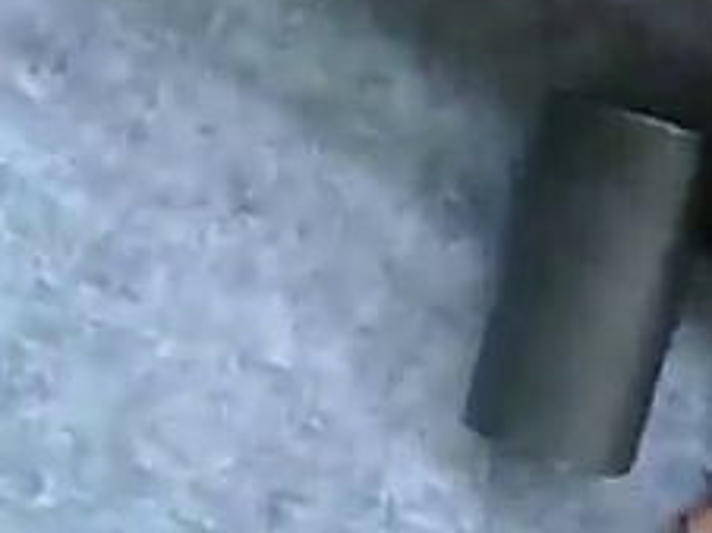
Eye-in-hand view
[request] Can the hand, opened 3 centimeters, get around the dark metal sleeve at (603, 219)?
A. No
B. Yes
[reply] B. Yes
